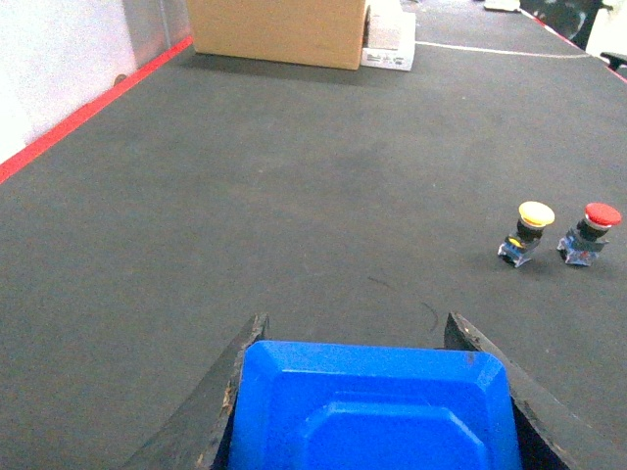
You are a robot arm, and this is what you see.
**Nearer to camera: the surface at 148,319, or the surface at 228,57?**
surface at 148,319

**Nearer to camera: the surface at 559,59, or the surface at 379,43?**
surface at 379,43

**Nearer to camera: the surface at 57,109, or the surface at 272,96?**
surface at 57,109

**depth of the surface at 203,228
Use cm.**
53.4

